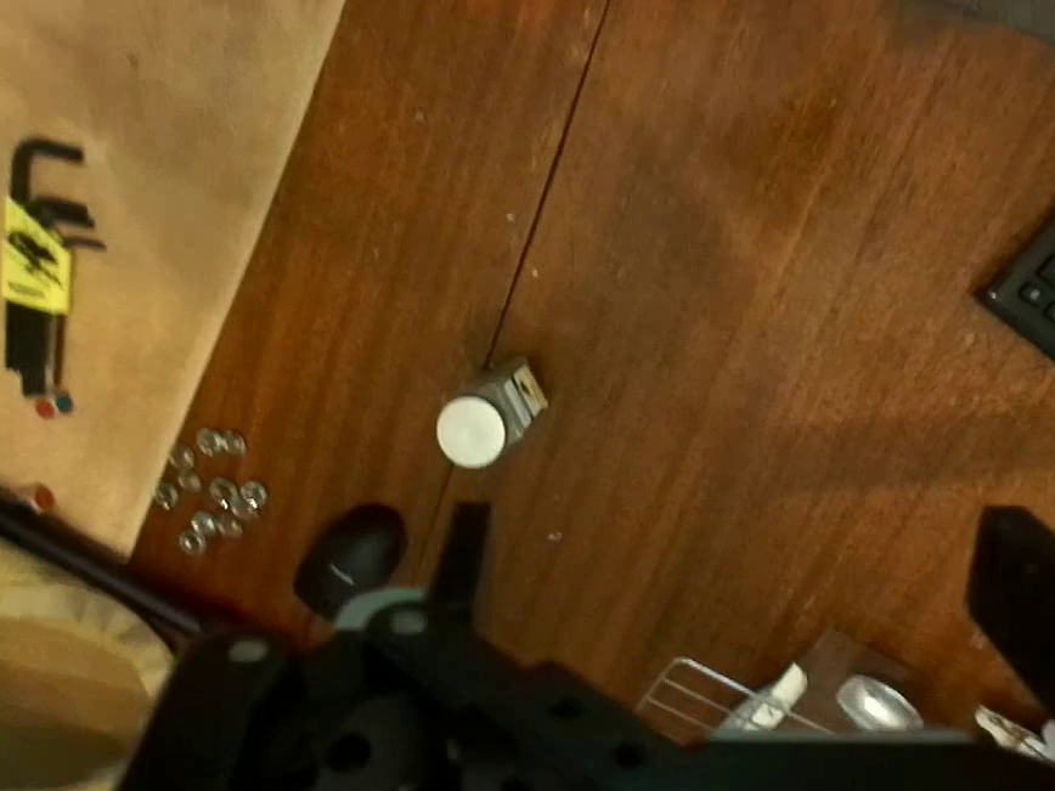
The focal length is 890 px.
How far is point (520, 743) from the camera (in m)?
0.087
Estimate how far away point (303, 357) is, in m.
0.648
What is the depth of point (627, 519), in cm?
64.3
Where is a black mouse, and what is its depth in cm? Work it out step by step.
Position in the image: (351, 560)
Edge pixels: (306, 605), (399, 512)
Apparent span = sqrt((399 - 306)^2 + (605 - 512)^2) = 132 px
Physical span ≈ 9.7 cm
Depth = focal length * physical span / apparent span = 890 * 9.7 / 132 = 65.4 cm
